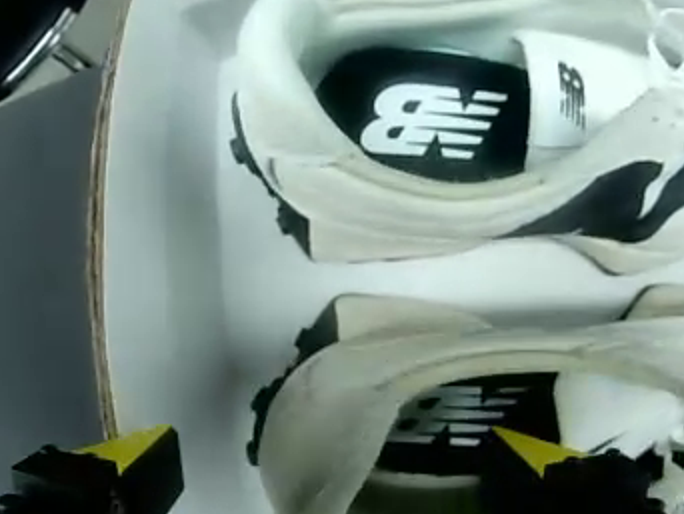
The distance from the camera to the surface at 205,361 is 7in.
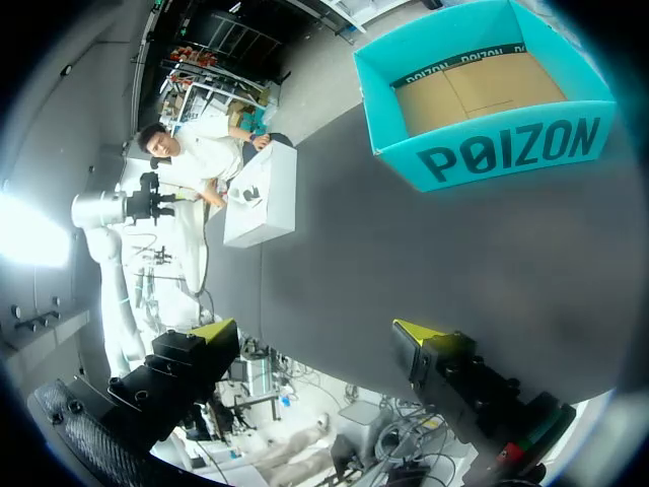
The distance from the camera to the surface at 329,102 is 73in.
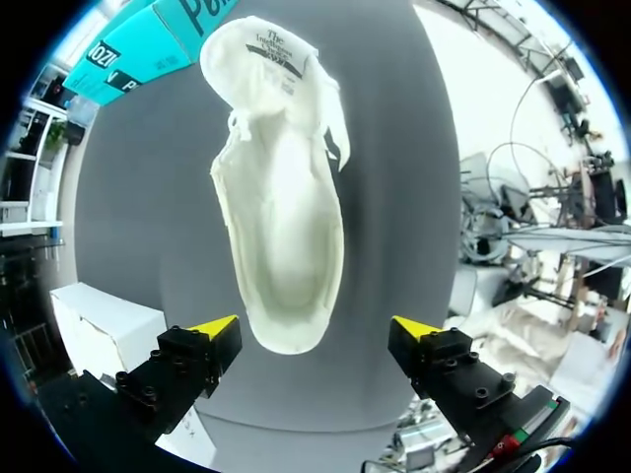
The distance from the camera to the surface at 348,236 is 9in.
